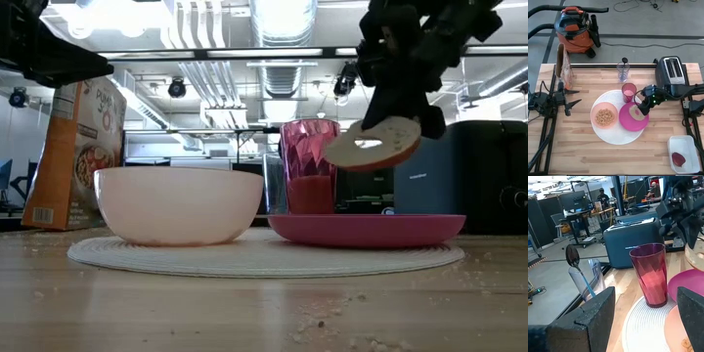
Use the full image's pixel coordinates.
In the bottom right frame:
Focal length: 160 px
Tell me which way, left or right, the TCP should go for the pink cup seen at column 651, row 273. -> Right.
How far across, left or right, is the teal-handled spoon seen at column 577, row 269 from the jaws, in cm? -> It's 15.4 cm to the left.
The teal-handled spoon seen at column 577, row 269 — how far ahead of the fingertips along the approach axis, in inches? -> Close to 11.4 in.
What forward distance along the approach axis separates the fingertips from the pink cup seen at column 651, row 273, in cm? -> About 25.3 cm, forward only.
